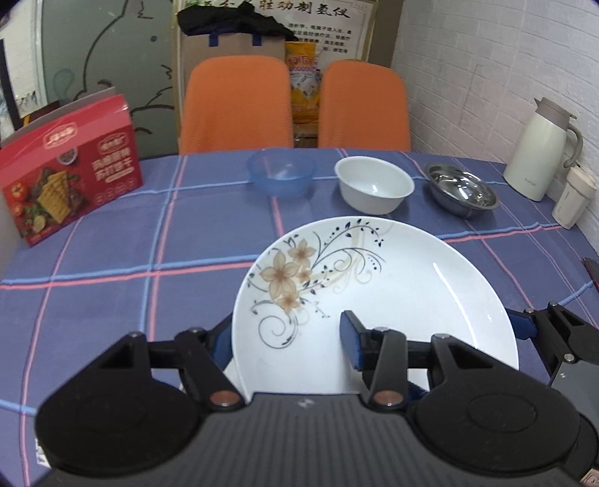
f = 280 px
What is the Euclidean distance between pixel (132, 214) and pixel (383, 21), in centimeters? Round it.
About 139cm apart.

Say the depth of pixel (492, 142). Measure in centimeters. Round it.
71cm.

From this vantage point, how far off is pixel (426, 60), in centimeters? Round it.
About 91cm.

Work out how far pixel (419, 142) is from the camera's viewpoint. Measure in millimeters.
Depth: 1091mm.

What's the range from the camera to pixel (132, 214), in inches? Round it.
Roughly 13in from the viewpoint.

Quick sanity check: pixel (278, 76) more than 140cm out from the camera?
no

